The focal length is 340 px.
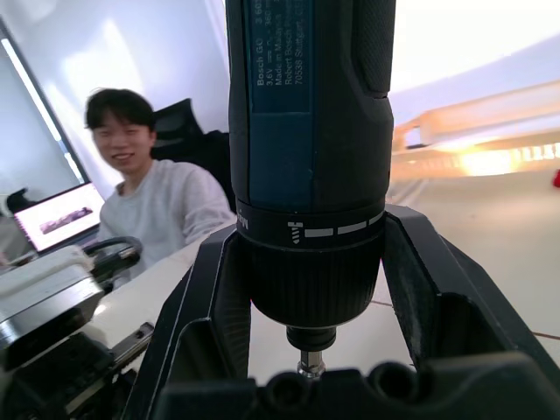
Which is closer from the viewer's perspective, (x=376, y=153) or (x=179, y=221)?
(x=376, y=153)

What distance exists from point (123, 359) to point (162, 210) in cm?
76.5

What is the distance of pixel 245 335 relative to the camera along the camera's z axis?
82 mm

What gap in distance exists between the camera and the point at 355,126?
68 millimetres

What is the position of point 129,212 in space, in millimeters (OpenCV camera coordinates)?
(-406, 12, 923)

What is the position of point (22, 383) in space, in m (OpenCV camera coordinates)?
(-0.117, 0.080, 0.155)

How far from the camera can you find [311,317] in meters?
0.082

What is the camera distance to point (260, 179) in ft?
0.238

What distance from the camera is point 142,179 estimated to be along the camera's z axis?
93.7 cm

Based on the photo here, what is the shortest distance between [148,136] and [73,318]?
33.29 inches

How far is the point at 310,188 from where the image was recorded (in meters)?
0.070

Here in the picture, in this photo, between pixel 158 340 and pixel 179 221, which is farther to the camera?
pixel 179 221

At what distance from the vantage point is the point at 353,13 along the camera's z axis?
0.062 meters

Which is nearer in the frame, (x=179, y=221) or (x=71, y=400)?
(x=71, y=400)

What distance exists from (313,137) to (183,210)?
891mm

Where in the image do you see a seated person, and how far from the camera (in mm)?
(162,205), 912 mm

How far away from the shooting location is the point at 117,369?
0.179 metres

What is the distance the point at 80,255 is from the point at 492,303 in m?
0.161
